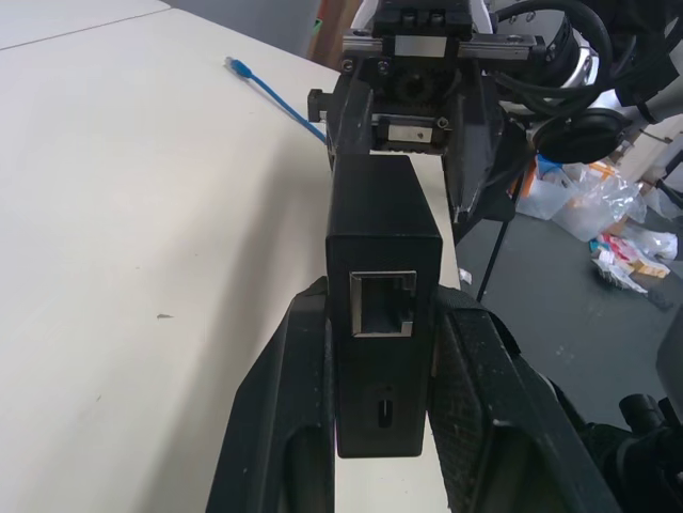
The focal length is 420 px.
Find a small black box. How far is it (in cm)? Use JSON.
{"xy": [382, 232], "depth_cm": 7.5}
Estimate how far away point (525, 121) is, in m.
0.32
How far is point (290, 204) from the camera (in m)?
0.29
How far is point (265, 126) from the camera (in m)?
0.38
